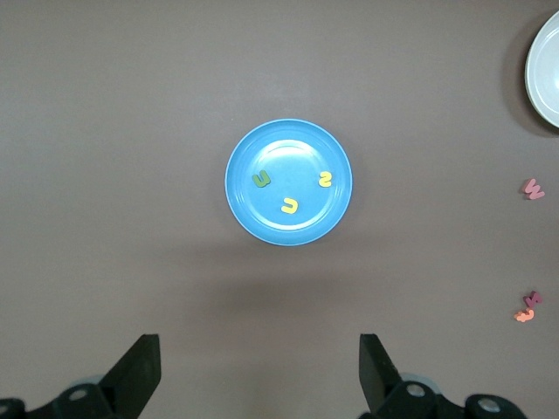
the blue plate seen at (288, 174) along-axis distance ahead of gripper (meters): 0.389
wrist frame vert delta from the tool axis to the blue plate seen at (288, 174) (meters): up 0.091
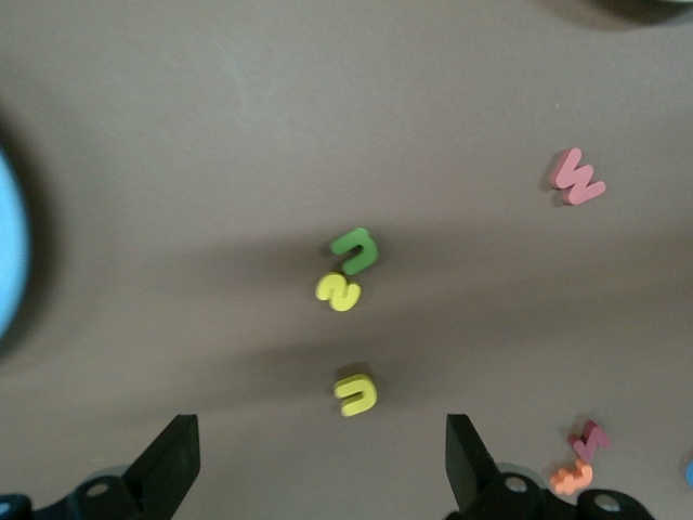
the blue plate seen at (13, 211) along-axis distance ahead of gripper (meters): 0.052
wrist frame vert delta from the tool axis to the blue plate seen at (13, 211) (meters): up 0.085
